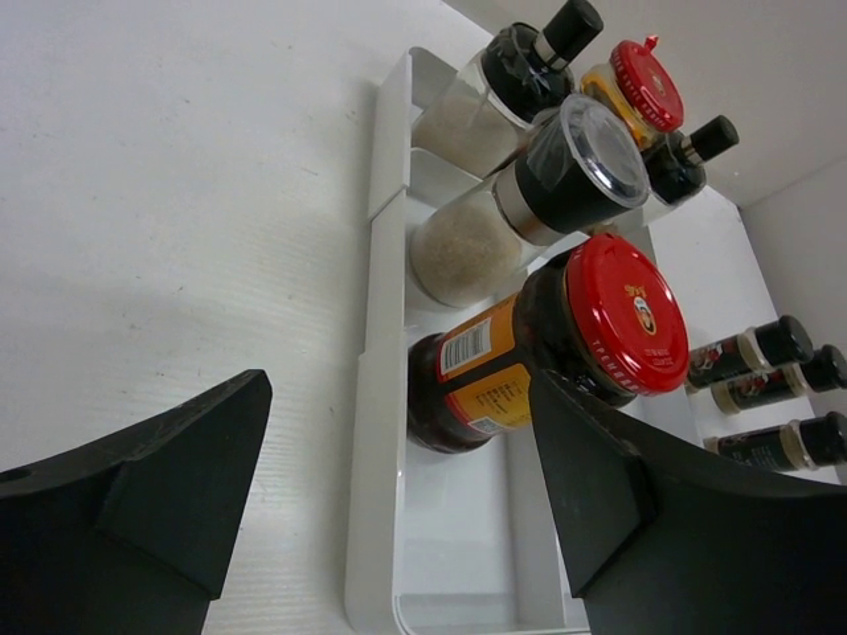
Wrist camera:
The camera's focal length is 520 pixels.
**Question:** Identify the one closer to the camera: the white divided plastic tray located at (454, 554) or the black cap located at (784, 340). Answer in a sentence.
**Answer:** That's the white divided plastic tray.

**Question:** Can I get the width of the black cap located at (784, 340)? I need it in m. Tell me briefly.
**Answer:** Roughly 0.035 meters.

